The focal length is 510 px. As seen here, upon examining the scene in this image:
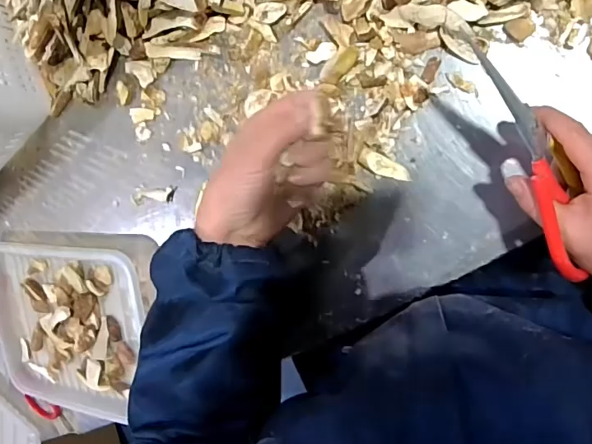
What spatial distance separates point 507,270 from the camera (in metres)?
0.413

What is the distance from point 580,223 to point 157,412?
13.38 inches

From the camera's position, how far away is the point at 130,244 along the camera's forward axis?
504 millimetres

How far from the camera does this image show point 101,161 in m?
0.490

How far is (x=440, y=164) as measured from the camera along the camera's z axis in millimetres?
385

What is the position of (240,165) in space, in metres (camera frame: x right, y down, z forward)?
(-0.036, -0.036, 0.328)

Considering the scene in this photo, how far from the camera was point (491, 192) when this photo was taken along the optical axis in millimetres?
378

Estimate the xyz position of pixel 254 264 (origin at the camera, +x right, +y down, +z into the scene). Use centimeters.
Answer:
(-2.8, 2.9, 34.3)

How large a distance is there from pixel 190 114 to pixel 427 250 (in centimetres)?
23.8

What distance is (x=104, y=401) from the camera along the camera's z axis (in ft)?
1.865

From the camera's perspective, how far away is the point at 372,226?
412mm

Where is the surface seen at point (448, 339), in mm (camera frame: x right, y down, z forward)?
(86, 68, 277)

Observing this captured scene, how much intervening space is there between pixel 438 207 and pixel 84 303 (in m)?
0.376

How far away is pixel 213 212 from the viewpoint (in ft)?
1.111

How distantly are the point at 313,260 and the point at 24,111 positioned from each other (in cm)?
33.1

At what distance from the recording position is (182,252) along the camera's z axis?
34.0 cm

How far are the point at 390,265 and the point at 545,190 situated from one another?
15.9 centimetres
